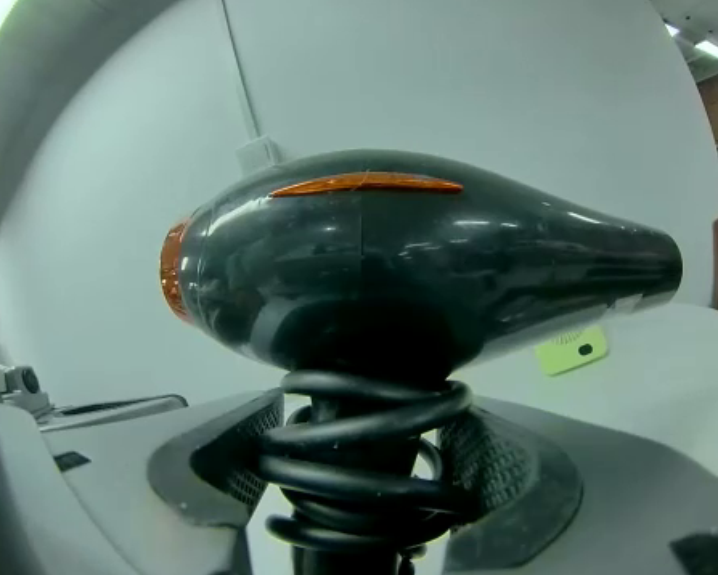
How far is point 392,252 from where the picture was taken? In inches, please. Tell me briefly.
Point 392,252 lies at roughly 2.7 in from the camera.
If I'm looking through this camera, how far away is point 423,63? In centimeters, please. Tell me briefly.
Point 423,63 has a depth from the camera of 44.7 cm.
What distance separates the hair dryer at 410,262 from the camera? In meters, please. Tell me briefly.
The distance between the lens and the hair dryer at 410,262 is 0.068 m.
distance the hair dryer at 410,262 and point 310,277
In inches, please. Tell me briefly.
The distance from the hair dryer at 410,262 to point 310,277 is 1.2 in.
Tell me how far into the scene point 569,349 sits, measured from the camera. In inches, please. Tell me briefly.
In camera coordinates, point 569,349 has a depth of 13.2 in.
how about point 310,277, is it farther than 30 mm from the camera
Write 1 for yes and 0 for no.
1
